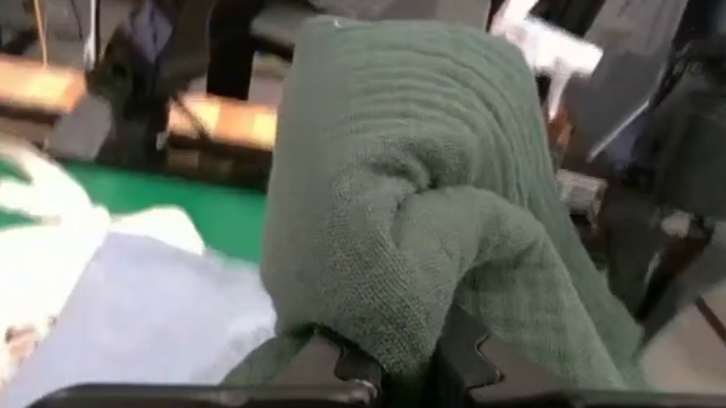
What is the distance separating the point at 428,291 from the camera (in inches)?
3.07

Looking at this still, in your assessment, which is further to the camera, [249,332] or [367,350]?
[249,332]

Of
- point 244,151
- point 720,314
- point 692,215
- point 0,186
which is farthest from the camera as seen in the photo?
point 720,314

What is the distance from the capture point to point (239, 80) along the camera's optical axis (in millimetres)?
793

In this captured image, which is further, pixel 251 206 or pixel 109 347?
pixel 251 206

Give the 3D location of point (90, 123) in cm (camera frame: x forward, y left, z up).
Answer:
(48.1, 29.4, 8.7)

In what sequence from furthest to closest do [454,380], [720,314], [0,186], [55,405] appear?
[720,314] → [0,186] → [454,380] → [55,405]

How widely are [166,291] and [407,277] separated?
0.267 m

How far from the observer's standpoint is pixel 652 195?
22.3 cm

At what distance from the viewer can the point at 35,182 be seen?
1.364 feet

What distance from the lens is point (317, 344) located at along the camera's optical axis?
6.9 cm

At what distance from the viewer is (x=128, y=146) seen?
1.495 feet

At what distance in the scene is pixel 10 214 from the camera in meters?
0.386

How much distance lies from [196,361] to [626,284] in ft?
0.795

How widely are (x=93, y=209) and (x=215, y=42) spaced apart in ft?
1.428

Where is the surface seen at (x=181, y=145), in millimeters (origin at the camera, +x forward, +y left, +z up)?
(505, 203, 65)

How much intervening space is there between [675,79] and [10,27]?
7.655ft

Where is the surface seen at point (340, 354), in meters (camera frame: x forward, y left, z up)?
(0.066, 0.003, -0.022)

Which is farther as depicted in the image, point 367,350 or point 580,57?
point 580,57

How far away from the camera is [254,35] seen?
2.350 ft

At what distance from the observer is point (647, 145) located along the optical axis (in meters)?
0.228

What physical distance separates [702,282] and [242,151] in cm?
43.3

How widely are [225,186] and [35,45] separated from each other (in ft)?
6.307
